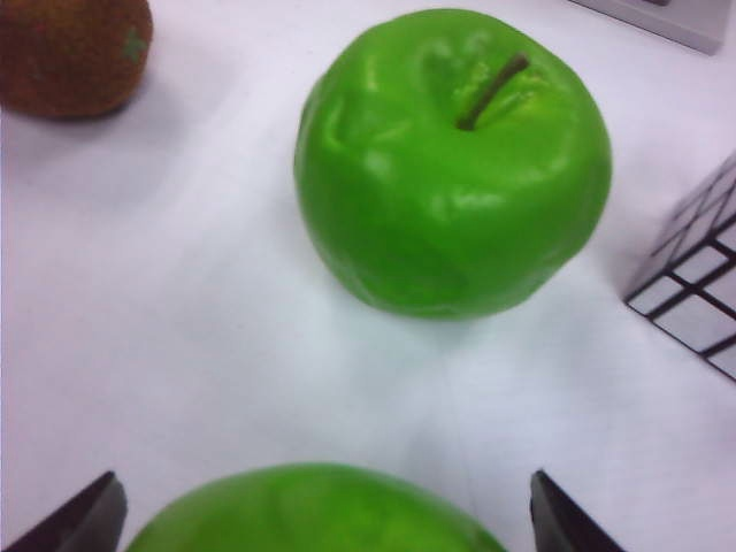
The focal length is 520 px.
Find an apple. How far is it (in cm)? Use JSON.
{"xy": [453, 154], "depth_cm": 10.8}
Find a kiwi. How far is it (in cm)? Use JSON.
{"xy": [73, 54], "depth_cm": 15.4}
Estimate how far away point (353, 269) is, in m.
0.128
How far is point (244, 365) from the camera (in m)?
0.153
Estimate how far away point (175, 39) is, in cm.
20.9
